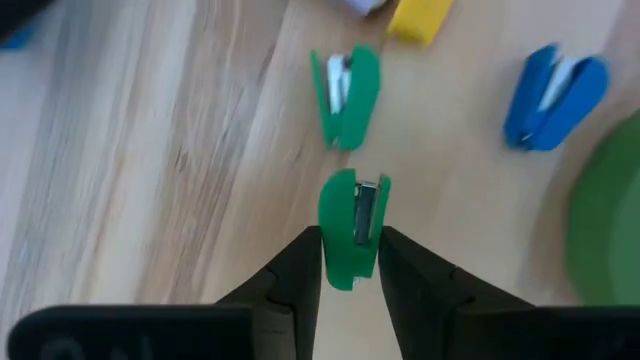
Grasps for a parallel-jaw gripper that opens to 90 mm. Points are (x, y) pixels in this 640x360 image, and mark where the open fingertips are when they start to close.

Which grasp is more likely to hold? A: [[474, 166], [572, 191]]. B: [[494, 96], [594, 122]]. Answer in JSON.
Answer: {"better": "B", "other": "misses"}

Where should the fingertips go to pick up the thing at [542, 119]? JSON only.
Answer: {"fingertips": [[484, 109], [604, 102]]}

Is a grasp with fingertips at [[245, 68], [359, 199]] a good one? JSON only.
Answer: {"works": false, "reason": "slips"}

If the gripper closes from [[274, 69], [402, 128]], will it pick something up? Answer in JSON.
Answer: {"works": true}

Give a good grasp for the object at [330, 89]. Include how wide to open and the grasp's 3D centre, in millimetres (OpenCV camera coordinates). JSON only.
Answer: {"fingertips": [[292, 113], [405, 95]], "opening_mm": 47, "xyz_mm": [11, -32, 132]}

